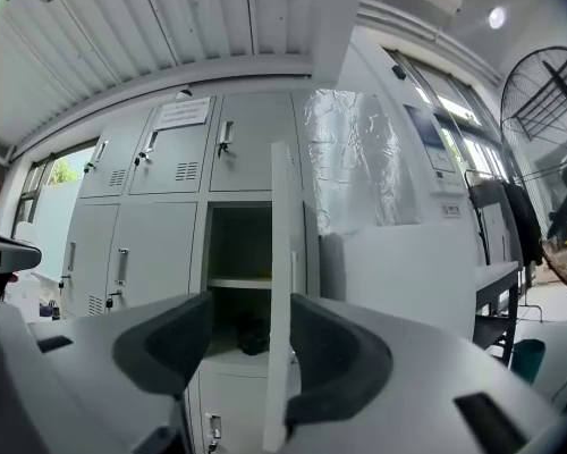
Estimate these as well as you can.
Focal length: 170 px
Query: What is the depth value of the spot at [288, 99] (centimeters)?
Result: approximately 52.7 centimeters
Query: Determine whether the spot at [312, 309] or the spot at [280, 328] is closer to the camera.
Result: the spot at [312, 309]
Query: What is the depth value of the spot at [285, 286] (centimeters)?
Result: approximately 17.1 centimeters
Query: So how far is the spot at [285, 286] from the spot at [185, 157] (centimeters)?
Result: approximately 49.4 centimeters
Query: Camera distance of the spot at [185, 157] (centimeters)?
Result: approximately 44.7 centimeters
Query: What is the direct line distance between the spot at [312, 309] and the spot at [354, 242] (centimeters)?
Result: approximately 32.1 centimeters
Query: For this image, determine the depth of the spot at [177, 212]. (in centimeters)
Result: approximately 40.8 centimeters
